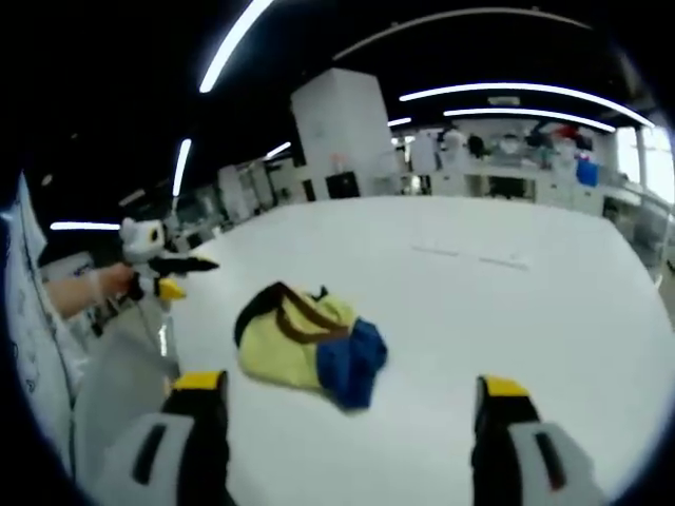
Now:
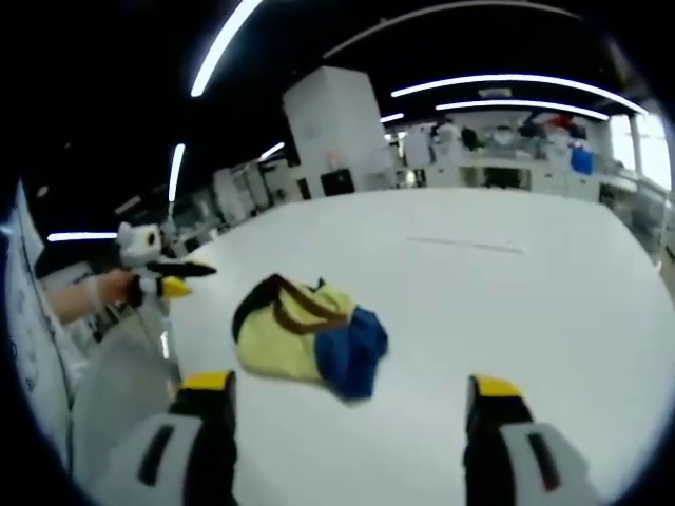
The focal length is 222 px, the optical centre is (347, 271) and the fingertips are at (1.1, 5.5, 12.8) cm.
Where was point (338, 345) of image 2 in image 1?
[339, 357]
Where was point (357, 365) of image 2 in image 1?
[356, 376]
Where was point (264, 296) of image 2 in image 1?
[267, 303]
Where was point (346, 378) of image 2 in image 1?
[346, 389]
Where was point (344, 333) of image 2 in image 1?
[345, 345]
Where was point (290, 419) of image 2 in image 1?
[290, 425]
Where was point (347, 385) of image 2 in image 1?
[347, 395]
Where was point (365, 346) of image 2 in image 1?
[365, 358]
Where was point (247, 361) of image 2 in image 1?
[248, 366]
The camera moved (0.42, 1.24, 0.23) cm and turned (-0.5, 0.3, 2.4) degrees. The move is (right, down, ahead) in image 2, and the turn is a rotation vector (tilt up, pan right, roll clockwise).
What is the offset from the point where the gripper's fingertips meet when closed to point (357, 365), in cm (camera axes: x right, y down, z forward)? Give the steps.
Same point in image 1: (356, 376)
Lens distortion: small
With the camera's turn undone = (356, 376) rotated by (0.5, -0.3, -2.4) degrees = (359, 373)
Shift in y = 373 - 365 = 8 px, too small to triangulate
Depth ≈ 22.5 cm
Right of the camera ≈ 1.1 cm
Down from the camera ≈ 10.2 cm
Offset = (right, down, depth) - fingertips = (1.1, 10.2, 22.5) - (1.1, 5.5, 12.8) = (0.0, 4.7, 9.7) cm
Is that point where the fingertips would close? no
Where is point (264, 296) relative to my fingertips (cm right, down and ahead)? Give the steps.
Same point in image 1: (267, 303)
Lens distortion: small
With the camera's turn undone = (267, 303) rotated by (0.5, -0.3, -2.4) degrees = (267, 304)
Shift in y = 304 - 296 = 8 px, too small to triangulate
Depth ≈ 34.2 cm
Right of the camera ≈ -13.5 cm
Down from the camera ≈ 4.1 cm
Offset = (right, down, depth) - fingertips = (-13.5, 4.1, 34.2) - (1.1, 5.5, 12.8) = (-14.6, -1.4, 21.4) cm
Is that point where the fingertips would close? no
